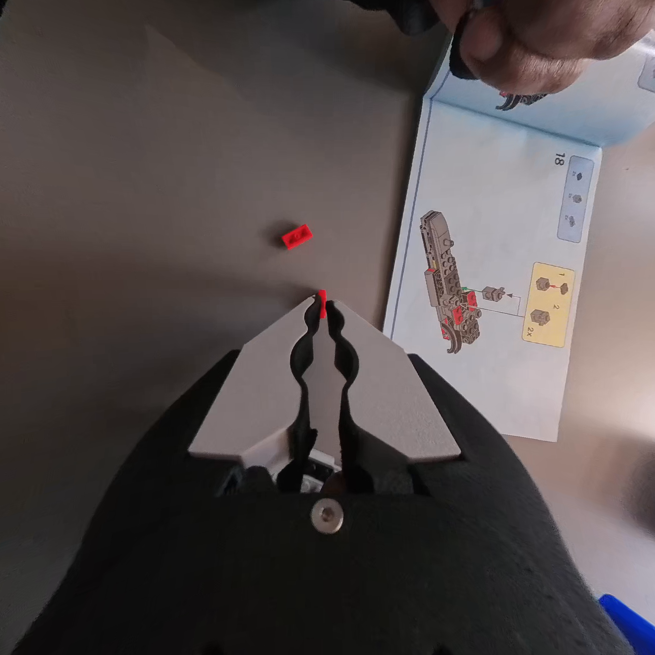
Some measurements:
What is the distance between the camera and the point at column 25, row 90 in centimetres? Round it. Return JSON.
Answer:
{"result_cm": 14}
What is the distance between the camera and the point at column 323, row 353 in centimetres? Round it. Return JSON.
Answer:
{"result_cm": 16}
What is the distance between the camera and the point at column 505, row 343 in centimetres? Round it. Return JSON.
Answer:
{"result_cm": 17}
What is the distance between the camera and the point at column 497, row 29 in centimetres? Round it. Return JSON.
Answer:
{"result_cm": 9}
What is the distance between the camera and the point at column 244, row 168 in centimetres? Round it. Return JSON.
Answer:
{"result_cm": 16}
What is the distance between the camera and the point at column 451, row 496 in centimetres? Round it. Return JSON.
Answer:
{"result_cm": 6}
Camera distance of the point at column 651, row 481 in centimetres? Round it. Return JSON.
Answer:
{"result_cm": 19}
